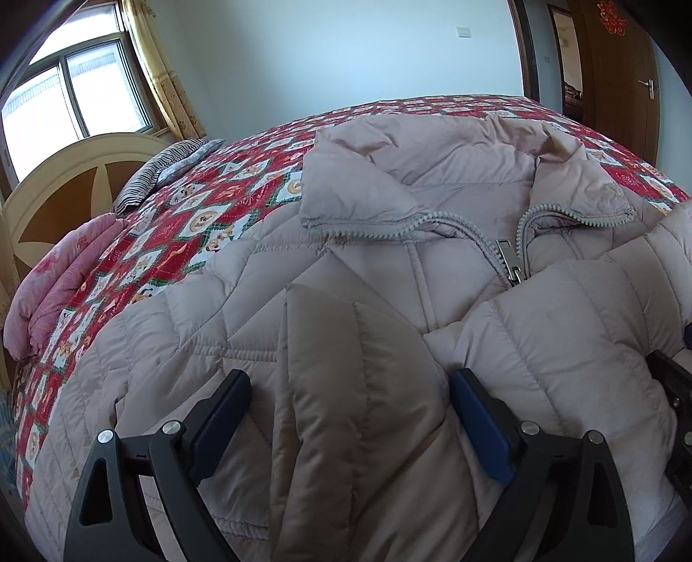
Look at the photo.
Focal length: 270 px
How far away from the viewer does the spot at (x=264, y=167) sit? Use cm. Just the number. 47
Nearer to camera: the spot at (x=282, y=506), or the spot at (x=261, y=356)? spot at (x=282, y=506)
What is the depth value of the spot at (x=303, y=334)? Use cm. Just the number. 8
